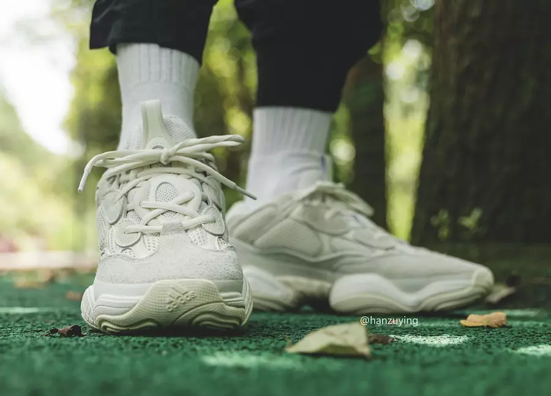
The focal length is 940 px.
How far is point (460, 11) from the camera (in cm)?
132.7
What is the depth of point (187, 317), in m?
0.684
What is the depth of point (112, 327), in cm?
70.1
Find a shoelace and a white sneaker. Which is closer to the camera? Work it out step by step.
Shoelace: at (166, 156), depth ≈ 74.9 cm
White sneaker: at (343, 257), depth ≈ 94.5 cm
Depths: 74.9 < 94.5
Closer to the camera: shoelace
